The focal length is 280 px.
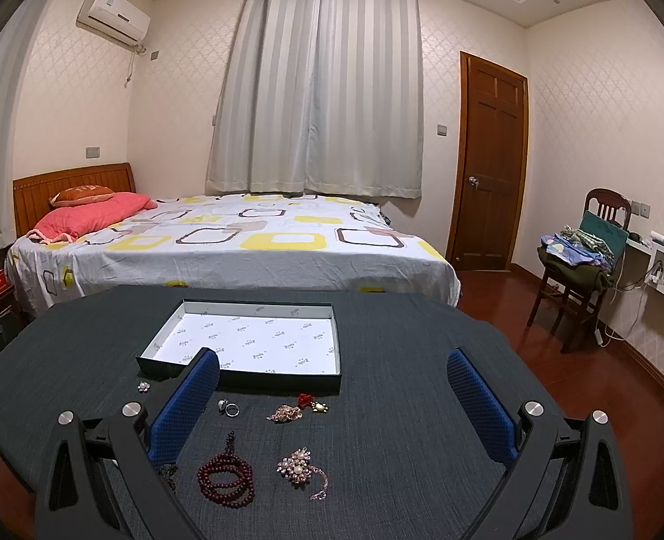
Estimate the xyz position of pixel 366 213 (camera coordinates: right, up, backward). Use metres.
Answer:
(0.203, 0.332, -1.580)

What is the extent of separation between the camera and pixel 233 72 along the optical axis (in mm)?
1615

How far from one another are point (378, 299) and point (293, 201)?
124.4 centimetres

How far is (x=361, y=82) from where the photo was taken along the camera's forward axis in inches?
67.28

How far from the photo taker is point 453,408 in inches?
13.07

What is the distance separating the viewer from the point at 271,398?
0.35 meters

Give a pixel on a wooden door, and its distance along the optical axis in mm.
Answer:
(490, 164), 2010 mm

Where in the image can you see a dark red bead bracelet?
(227, 479)

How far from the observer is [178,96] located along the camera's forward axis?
1700 mm

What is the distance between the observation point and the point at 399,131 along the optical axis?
1869 mm

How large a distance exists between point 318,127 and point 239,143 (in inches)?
23.86

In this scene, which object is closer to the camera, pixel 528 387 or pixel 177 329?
pixel 528 387

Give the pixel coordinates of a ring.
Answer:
[231,408]

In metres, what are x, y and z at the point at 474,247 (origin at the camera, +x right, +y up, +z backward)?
(1.302, 0.212, -2.279)

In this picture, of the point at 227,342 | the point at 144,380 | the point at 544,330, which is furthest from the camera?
the point at 544,330

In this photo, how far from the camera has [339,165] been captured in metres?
1.93

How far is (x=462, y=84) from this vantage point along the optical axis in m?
1.75

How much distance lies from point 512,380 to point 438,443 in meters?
0.21

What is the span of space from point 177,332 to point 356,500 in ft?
1.41

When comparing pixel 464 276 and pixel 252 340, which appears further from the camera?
pixel 464 276
